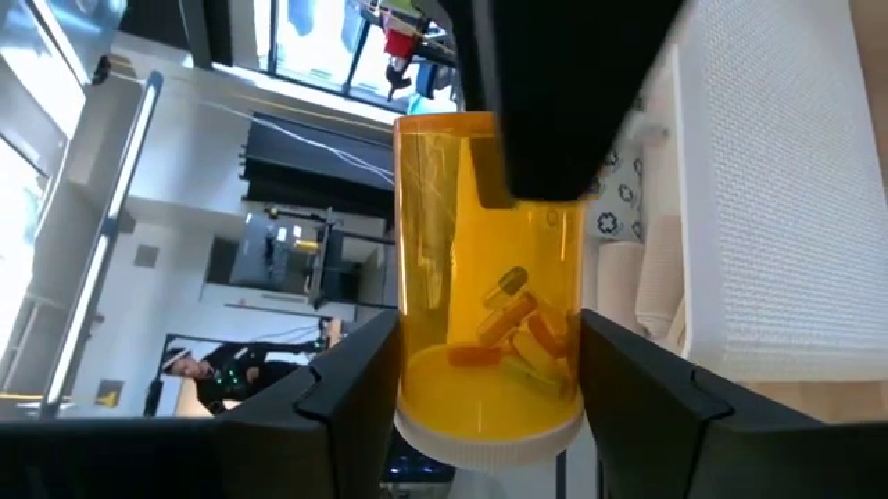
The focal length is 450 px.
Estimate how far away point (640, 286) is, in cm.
44.9
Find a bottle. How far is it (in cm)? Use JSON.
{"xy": [484, 277], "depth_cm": 8.4}
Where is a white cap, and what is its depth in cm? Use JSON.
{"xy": [489, 451], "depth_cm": 8.6}
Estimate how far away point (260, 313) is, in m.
4.345
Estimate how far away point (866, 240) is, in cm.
28.0
